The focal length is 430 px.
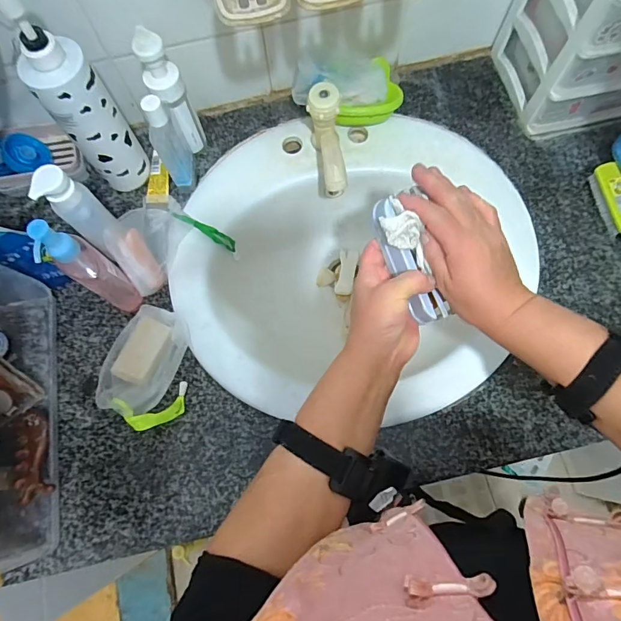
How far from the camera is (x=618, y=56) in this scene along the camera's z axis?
526 millimetres

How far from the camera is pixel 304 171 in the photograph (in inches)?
24.63

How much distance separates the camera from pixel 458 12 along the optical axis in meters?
0.67

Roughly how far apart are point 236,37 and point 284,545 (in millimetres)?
592

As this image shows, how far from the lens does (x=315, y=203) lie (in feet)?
2.17

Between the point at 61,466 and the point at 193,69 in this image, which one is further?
the point at 193,69

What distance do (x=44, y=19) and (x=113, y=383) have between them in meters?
0.42

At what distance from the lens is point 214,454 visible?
520 millimetres

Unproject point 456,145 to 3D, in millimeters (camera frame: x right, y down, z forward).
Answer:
(208, -237, 611)

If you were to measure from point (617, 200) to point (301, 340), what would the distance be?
0.48 m

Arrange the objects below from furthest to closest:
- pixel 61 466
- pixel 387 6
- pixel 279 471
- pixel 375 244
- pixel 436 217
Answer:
pixel 387 6 → pixel 61 466 → pixel 375 244 → pixel 436 217 → pixel 279 471

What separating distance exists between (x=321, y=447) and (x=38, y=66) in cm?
47.0

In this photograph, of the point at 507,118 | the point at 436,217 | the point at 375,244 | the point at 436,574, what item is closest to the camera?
the point at 436,574

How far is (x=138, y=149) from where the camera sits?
0.59 m

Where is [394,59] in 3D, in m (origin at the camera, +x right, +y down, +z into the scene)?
(0.129, -0.383, 0.653)

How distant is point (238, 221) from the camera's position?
1.993 feet

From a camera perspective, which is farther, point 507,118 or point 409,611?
point 507,118

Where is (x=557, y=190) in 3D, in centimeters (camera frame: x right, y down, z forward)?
(35.2, -17.2, 60.9)

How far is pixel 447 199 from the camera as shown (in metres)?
0.38

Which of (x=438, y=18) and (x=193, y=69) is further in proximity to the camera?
(x=438, y=18)

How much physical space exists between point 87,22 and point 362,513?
1.987ft

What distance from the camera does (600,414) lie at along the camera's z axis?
32.3cm

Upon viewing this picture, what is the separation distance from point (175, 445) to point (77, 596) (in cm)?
43.8
